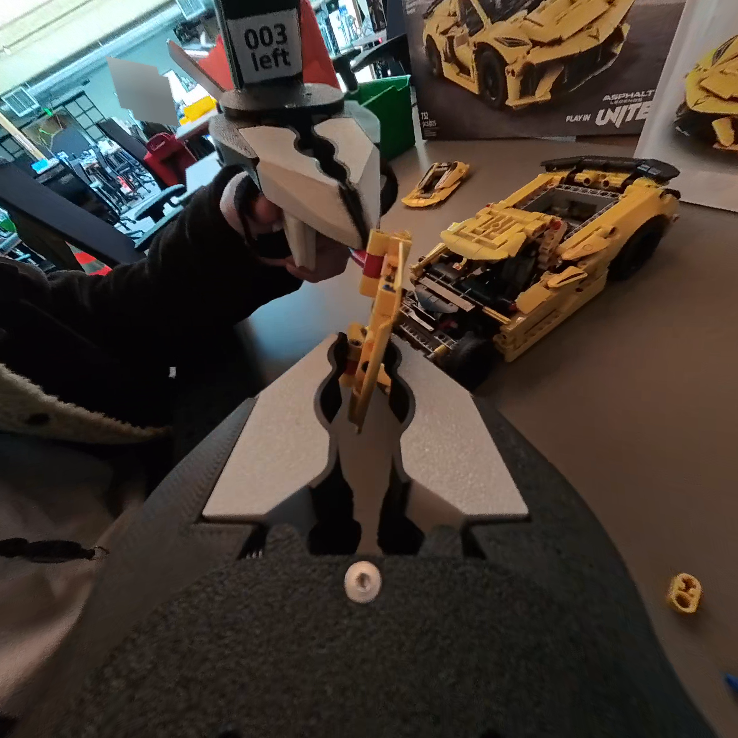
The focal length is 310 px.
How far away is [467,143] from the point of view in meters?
0.529

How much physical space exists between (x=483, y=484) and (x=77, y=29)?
710.6 cm

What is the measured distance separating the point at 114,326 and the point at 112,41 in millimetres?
6710

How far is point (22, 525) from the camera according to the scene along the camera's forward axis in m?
0.243

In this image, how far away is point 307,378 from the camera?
0.103 metres

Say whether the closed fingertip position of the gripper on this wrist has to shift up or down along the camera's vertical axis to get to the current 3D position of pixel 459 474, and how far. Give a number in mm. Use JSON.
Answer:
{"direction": "down", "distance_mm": 39}

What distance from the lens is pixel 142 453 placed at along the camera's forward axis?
0.354 meters

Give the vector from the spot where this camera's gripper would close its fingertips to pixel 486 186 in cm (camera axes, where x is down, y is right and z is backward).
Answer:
(-23.2, 16.0, -26.7)

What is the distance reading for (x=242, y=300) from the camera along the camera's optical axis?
1.071ft

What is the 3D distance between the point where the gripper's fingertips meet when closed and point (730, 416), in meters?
0.207

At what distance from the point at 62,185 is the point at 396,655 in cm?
476.3

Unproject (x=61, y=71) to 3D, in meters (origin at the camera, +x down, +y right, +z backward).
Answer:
(-4.090, -4.233, -4.260)

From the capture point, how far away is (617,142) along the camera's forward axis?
372 millimetres

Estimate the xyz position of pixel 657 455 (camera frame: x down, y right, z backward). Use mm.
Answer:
(48, 161, -173)

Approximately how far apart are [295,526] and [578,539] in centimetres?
5.7

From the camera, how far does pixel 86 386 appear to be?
12.15 inches

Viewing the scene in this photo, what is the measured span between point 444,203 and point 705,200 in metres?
0.262

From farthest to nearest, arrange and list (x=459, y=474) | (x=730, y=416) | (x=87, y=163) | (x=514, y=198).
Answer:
(x=87, y=163) → (x=514, y=198) → (x=730, y=416) → (x=459, y=474)

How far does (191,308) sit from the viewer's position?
33.1cm

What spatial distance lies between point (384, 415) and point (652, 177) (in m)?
0.267

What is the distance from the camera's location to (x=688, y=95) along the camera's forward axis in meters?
0.248

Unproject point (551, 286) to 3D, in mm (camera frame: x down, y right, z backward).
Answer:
(-57, 127, -216)

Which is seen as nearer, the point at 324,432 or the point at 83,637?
the point at 83,637

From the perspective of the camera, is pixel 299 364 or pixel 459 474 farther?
pixel 299 364

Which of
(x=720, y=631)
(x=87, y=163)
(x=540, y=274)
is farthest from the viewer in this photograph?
(x=87, y=163)

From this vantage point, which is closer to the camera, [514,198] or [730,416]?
[730,416]

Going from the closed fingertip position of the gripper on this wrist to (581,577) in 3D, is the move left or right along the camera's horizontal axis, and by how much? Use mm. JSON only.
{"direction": "right", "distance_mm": 38}
